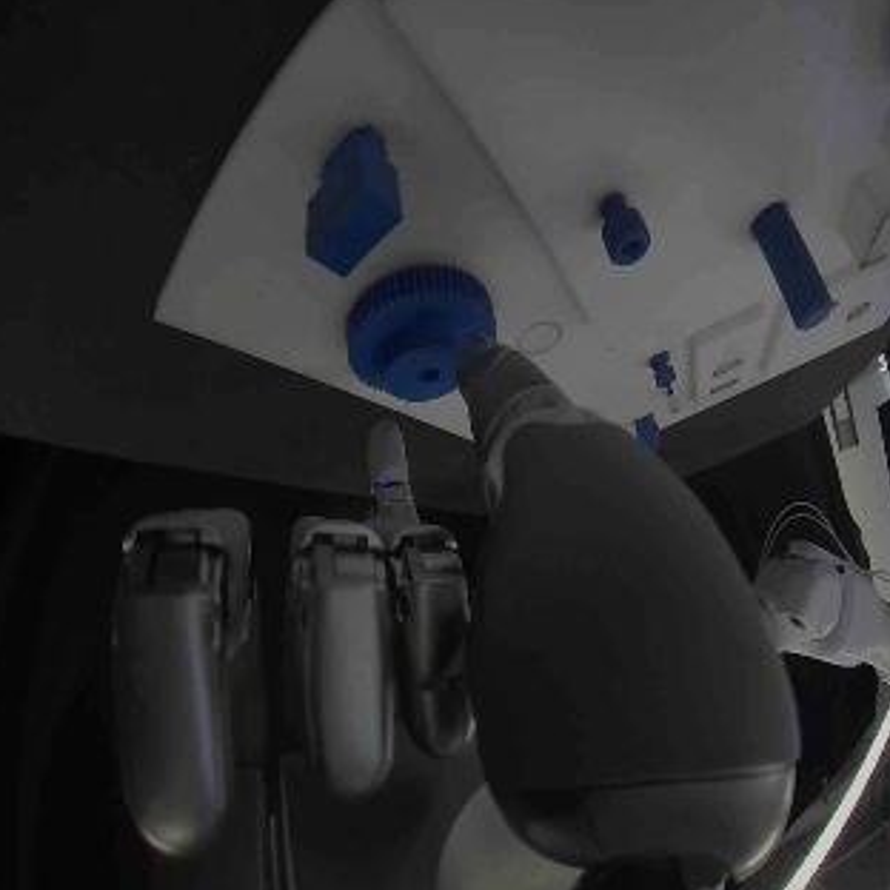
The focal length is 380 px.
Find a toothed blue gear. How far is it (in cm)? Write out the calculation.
Position in the image: (406, 335)
Edges: (371, 387), (461, 272)
Span in the image = √((461 - 371)² + (387 - 272)²) = 146 px
Physical span ≈ 5.0 cm
Depth = focal length × physical span / span in the image = 380 × 5.0 / 146 = 13.0 cm
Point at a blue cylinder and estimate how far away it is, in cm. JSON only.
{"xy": [785, 255], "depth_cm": 10.1}
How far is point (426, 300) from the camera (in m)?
0.123
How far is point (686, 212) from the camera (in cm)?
10.6
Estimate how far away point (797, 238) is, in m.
0.099
